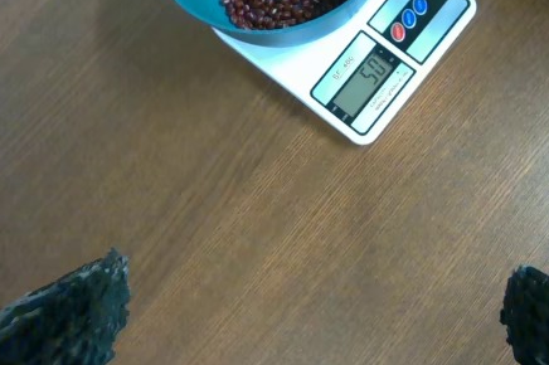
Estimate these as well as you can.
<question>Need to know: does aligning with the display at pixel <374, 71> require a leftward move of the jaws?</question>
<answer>no</answer>
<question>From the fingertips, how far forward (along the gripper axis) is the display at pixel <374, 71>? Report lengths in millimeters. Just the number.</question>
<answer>244</answer>
